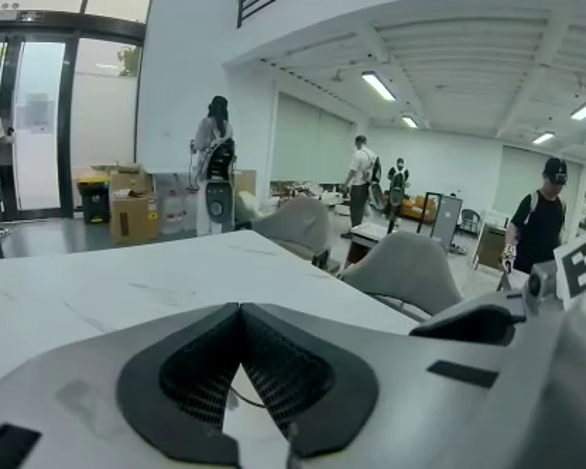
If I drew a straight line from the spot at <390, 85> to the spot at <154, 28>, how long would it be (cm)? I get 380.2 centimetres.
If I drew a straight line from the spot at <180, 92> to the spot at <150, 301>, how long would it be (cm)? I get 291.8 centimetres.
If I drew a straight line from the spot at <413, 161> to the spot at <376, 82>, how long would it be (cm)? I get 363.7 centimetres.
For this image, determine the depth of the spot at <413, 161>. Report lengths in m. Depth: 5.543 metres.
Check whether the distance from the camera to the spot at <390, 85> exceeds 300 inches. nope
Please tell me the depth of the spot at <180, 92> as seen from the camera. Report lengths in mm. I'd estimate 2107 millimetres.
